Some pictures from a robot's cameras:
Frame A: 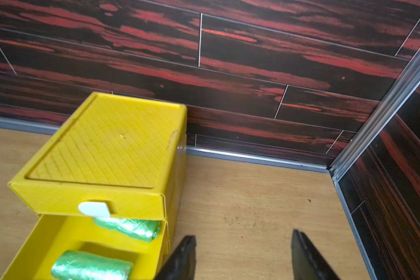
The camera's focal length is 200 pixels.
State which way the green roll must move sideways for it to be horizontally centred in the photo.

Right.

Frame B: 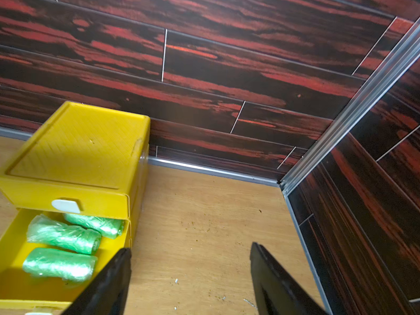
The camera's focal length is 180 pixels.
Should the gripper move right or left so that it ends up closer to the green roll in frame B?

Left.

